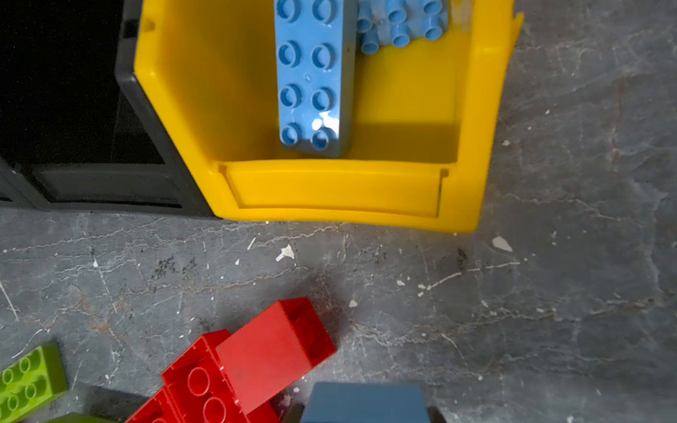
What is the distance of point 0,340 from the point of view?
0.802ft

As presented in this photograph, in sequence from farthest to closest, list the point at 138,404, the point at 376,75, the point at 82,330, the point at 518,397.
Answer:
the point at 82,330 → the point at 138,404 → the point at 376,75 → the point at 518,397

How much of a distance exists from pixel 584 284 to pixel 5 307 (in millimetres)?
367

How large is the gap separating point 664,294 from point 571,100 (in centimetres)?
8.8

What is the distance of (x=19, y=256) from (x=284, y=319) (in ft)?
0.762

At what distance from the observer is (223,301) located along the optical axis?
0.621 feet

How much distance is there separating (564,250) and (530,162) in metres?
0.041

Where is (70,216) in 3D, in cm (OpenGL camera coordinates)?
(-18.4, -0.5, -24.0)

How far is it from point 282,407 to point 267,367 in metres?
0.042

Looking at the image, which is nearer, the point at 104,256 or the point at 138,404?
the point at 138,404

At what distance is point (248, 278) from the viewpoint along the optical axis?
186mm

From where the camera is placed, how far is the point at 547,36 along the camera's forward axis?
0.153m

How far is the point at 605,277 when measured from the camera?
12.8 centimetres

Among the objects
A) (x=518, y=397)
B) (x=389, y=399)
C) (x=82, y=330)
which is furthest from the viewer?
(x=82, y=330)

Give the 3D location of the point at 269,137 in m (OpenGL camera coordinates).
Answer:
(-0.037, 0.037, -0.185)

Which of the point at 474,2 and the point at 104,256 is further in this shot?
the point at 104,256

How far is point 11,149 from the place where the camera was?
0.600 ft

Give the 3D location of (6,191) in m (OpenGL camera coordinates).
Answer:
(-0.185, 0.009, -0.198)

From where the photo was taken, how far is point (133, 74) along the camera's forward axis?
0.408 ft

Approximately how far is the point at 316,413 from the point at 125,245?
7.58 inches

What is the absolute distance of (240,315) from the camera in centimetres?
18.4

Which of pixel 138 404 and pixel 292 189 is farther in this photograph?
pixel 138 404

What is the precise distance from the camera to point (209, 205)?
0.156m
